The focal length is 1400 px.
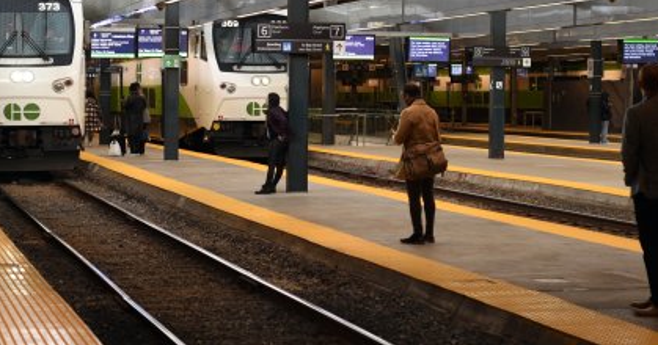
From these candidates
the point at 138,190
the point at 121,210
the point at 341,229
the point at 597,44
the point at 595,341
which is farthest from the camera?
the point at 597,44

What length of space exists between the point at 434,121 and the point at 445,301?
307 cm

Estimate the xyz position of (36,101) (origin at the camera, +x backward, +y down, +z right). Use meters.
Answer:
(-25.42, -1.30, -5.30)

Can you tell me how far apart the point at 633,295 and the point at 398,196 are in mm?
11442

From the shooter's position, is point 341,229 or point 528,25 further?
point 528,25

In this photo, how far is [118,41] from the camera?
3669 centimetres

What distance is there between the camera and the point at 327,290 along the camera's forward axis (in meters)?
12.8

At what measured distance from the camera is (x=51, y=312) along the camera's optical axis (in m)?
10.4

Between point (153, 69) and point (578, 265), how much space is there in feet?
87.0

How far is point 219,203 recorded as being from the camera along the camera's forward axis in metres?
19.8

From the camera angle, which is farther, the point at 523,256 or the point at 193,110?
the point at 193,110

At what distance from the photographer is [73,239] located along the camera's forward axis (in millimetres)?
17574

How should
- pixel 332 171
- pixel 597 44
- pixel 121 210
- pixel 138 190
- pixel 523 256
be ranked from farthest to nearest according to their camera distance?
pixel 597 44 → pixel 332 171 → pixel 138 190 → pixel 121 210 → pixel 523 256

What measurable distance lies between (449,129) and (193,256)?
45.3 m

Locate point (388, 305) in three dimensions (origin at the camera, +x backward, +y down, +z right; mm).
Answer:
(-11719, 1107, 498)

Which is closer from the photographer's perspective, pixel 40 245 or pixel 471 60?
pixel 40 245

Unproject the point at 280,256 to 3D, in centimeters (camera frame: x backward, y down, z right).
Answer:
(-1522, 91, -53)

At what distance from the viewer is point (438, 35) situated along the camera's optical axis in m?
40.1

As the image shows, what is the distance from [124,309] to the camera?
38.6ft

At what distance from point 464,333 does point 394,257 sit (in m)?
2.93

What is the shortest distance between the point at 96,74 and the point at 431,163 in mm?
31279

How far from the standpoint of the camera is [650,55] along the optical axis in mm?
38416

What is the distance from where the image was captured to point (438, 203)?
2107cm
